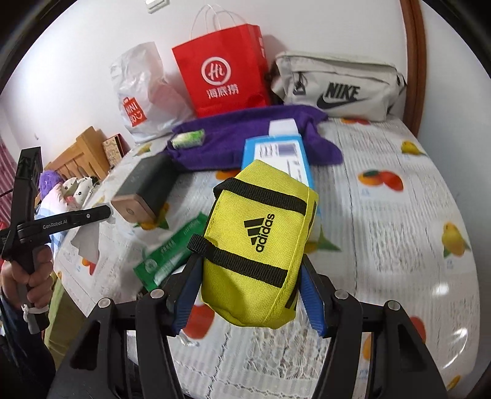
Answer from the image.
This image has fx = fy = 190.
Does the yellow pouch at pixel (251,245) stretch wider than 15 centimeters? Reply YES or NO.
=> NO
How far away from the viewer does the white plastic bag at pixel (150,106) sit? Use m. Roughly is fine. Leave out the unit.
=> 0.44
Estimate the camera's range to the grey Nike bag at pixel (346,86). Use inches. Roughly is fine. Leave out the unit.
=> 14
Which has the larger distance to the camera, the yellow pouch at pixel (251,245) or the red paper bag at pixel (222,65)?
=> red paper bag
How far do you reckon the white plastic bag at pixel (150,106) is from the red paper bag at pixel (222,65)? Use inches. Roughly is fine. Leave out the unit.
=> 9
